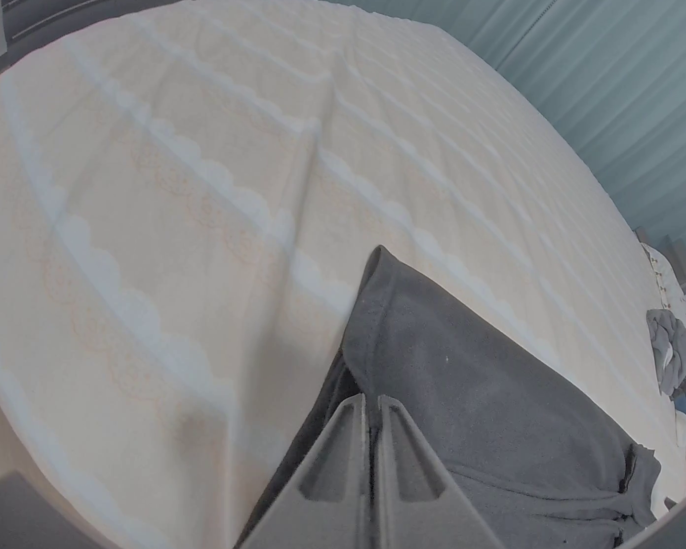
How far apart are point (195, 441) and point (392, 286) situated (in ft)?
0.400

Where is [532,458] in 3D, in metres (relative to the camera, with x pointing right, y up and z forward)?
(0.131, -0.133, 0.127)

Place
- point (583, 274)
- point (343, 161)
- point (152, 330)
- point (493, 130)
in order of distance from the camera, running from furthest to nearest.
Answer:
point (493, 130)
point (583, 274)
point (343, 161)
point (152, 330)

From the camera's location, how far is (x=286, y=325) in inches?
4.69

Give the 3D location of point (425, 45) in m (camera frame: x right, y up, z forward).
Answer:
(0.188, 0.565, 0.471)

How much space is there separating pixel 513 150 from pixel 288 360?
44.9 cm

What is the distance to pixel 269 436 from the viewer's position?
9.7 cm

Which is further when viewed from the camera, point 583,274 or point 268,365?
point 583,274

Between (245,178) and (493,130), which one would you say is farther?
(493,130)

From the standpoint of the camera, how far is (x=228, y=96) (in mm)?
167

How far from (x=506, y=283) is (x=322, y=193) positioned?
0.551ft

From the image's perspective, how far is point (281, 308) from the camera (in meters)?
0.122

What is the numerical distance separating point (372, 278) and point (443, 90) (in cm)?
38.5

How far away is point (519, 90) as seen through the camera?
96.1cm

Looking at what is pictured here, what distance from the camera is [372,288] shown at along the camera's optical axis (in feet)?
0.456

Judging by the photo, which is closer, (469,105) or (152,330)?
(152,330)

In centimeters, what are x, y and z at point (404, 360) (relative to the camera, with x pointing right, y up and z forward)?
(3.2, -4.5, 12.8)

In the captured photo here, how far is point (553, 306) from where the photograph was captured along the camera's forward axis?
0.209 metres

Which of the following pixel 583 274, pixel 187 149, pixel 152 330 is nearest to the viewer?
pixel 152 330

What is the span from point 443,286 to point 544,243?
0.654 ft

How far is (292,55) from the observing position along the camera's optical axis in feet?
0.748

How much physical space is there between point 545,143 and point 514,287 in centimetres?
59.3

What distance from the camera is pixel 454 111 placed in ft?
1.001
